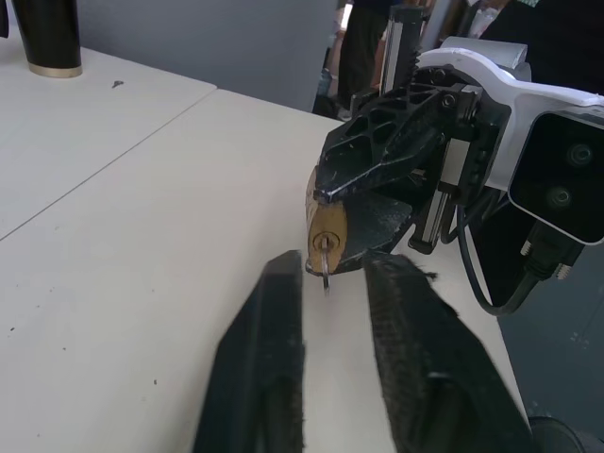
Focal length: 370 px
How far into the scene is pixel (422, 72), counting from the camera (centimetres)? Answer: 15.2 cm
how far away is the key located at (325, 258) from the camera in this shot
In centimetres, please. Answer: 11.1 cm
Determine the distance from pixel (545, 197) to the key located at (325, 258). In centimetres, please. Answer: 9.1 cm
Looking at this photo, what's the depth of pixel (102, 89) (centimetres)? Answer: 53.8 cm
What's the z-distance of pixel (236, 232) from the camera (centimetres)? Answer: 33.2 cm
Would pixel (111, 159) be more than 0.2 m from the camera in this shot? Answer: yes
